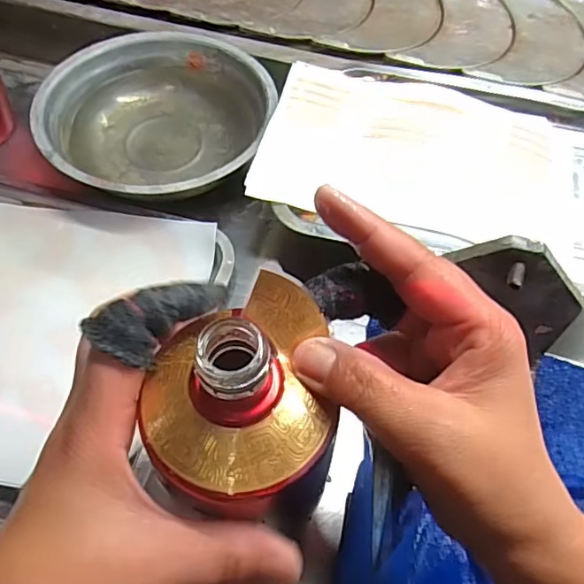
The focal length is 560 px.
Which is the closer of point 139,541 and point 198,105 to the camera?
point 139,541

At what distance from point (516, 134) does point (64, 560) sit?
17.86 inches

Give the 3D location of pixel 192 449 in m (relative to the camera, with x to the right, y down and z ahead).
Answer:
(-0.036, 0.057, 0.203)

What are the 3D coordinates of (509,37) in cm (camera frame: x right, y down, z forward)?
(23.0, -26.9, 59.3)

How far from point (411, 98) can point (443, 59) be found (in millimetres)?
103

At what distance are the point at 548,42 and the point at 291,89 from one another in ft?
1.008

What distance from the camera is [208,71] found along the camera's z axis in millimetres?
542

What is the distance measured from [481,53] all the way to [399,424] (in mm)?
505

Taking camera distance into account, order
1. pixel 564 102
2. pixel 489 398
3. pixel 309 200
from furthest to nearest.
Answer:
pixel 564 102 → pixel 309 200 → pixel 489 398

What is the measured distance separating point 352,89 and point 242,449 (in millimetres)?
383

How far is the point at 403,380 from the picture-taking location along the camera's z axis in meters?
0.204

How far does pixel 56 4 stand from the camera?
0.579 metres

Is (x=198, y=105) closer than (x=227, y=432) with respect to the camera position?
No

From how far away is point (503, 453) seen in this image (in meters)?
0.193

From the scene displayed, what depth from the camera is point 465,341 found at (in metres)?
0.206

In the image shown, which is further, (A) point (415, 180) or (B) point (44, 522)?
(A) point (415, 180)

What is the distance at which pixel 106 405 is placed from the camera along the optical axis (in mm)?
206

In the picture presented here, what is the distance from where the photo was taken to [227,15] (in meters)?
0.583

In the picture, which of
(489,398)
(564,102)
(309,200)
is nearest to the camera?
(489,398)

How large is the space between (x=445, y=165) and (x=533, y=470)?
31.7cm

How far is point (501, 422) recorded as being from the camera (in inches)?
7.76

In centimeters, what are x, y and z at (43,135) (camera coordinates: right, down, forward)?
(-20.2, -12.7, 45.6)

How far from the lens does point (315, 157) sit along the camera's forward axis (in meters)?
0.450
